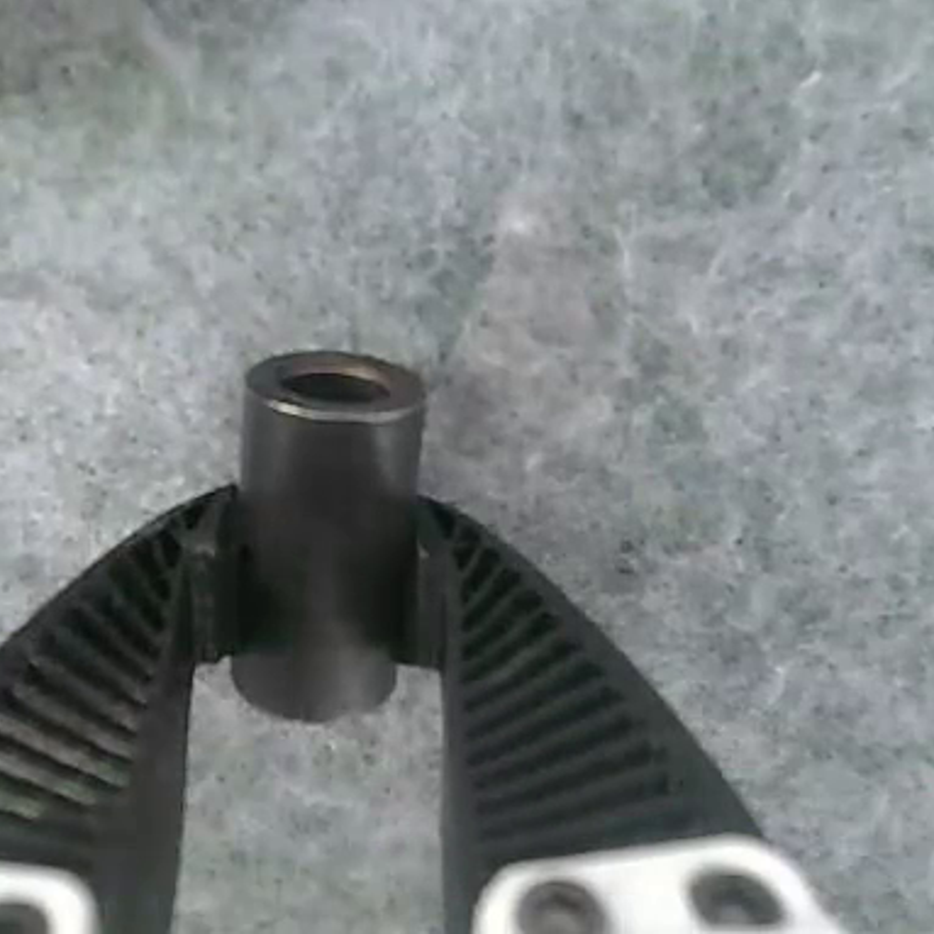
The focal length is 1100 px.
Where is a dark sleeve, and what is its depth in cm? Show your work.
Pixel: (332, 462)
Opposite edges: (321, 720), (329, 352)
Size in the image = sqrt((329 - 321)^2 + (720 - 352)^2) = 368 px
Actual size: about 3.9 cm
Distance = focal length * actual size / size in the image = 1100 * 3.9 / 368 = 11.7 cm
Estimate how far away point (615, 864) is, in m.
0.072
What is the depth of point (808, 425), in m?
0.130
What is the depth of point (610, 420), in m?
0.129
